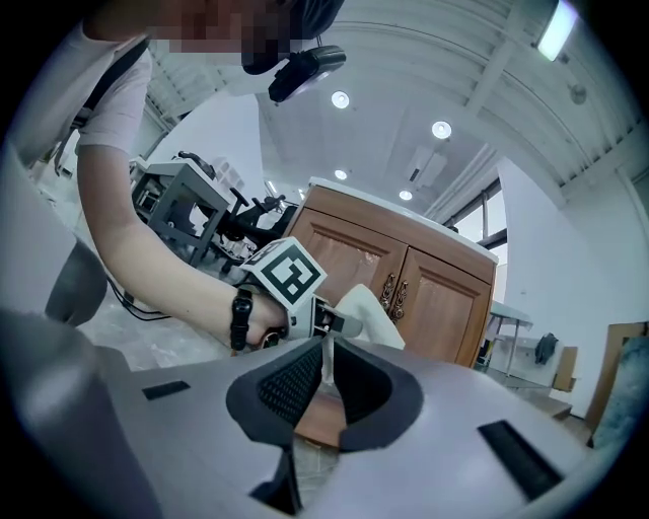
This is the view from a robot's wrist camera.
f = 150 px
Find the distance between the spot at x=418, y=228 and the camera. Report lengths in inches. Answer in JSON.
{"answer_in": 13.8}
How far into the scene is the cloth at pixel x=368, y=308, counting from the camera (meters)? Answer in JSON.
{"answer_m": 0.253}
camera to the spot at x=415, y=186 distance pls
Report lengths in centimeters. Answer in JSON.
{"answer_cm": 572.8}
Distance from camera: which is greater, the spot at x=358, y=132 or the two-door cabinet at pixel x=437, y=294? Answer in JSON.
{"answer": "spot at x=358, y=132"}
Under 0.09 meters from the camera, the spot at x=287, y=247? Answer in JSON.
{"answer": false}
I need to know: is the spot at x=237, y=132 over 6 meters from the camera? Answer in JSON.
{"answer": false}
